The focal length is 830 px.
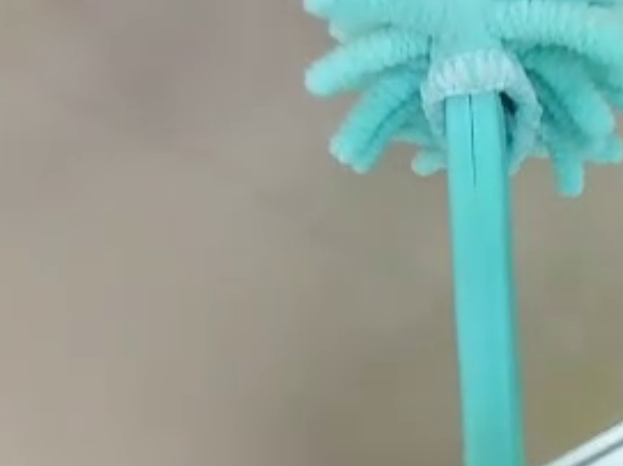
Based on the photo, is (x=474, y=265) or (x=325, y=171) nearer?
(x=474, y=265)

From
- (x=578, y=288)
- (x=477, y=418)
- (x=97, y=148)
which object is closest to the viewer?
(x=477, y=418)

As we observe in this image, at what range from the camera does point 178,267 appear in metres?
0.40

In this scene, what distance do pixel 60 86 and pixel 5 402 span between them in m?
0.17

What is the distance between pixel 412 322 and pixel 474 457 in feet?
0.84

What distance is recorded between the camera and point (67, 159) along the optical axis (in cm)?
39.7

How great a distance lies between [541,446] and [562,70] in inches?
11.15

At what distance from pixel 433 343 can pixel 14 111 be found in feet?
0.77

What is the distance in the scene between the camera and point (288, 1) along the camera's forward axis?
0.37 meters

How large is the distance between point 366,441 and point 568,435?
0.321 feet

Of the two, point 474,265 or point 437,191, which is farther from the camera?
point 437,191

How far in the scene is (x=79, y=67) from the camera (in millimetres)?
390

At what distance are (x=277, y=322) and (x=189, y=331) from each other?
0.144 ft

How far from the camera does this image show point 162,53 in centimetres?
38.3

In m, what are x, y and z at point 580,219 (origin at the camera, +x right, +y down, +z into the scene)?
(0.121, -0.007, 0.363)

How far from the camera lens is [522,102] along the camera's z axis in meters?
0.14

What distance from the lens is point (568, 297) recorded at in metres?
0.37

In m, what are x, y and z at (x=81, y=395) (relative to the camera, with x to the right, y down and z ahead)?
(-0.120, 0.081, 0.415)

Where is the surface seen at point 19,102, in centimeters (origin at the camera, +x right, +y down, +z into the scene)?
(-14.6, -6.6, 39.7)

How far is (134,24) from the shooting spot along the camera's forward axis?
0.38 m

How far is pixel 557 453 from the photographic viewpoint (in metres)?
0.38

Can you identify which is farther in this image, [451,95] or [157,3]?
[157,3]

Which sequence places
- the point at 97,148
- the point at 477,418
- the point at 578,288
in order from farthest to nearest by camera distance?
1. the point at 97,148
2. the point at 578,288
3. the point at 477,418
